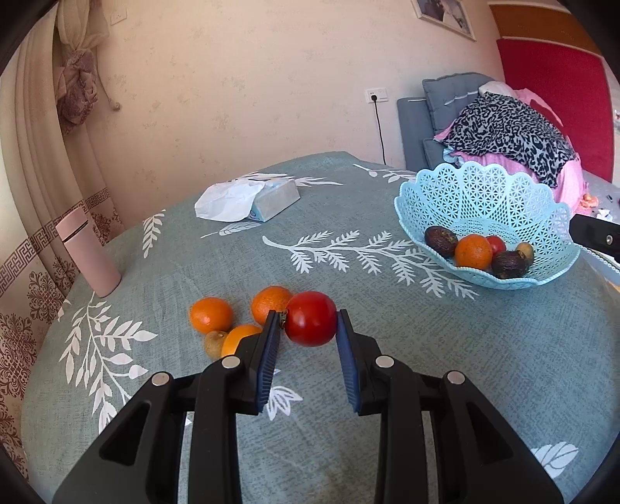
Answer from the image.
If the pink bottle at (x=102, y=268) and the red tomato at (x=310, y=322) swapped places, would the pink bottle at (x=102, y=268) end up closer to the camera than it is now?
yes
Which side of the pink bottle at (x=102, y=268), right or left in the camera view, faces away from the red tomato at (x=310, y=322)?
left
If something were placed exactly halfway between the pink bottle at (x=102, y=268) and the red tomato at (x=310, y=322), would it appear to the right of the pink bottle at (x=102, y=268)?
yes
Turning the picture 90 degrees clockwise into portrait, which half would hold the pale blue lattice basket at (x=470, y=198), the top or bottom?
bottom
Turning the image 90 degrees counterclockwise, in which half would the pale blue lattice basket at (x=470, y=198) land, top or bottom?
top
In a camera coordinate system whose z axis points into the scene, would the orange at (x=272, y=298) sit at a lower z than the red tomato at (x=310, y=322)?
no
